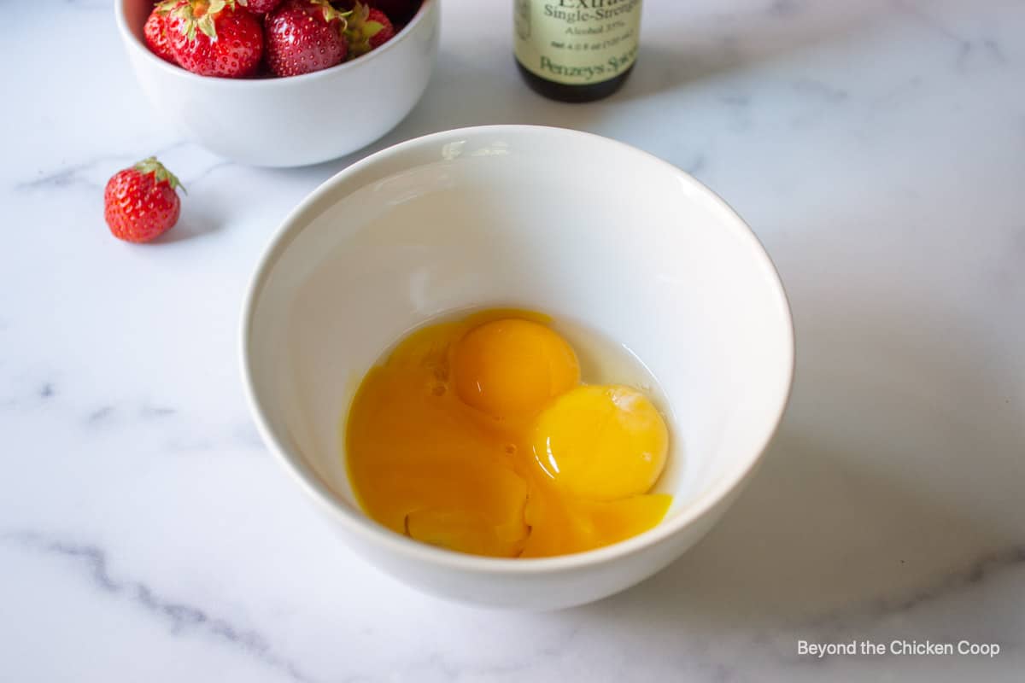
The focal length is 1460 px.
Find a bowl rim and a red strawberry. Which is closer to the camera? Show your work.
Bowl rim: pixel (448, 555), depth ≈ 35.8 cm
Red strawberry: pixel (142, 201), depth ≈ 50.4 cm
Compare the depths: 35.8 < 50.4
Closer to the camera: bowl rim
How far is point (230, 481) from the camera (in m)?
0.454
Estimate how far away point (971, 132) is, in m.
0.551
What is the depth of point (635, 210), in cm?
45.1
